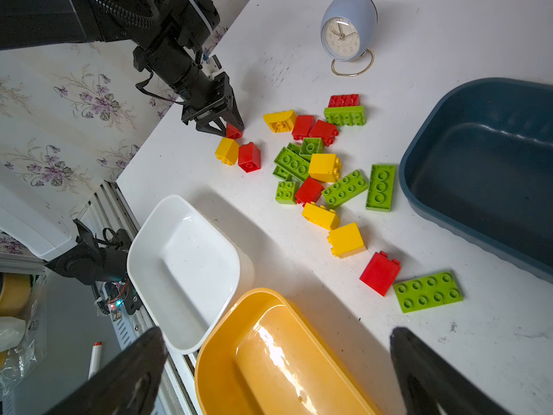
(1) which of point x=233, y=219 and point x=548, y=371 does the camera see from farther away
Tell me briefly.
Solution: Point x=233, y=219.
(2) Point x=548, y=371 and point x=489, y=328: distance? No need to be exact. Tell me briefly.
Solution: I'd say 2 inches.
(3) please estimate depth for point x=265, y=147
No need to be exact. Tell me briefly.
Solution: The depth is 18 inches.
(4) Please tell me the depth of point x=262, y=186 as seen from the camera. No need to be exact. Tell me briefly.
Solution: Maybe 17 inches.
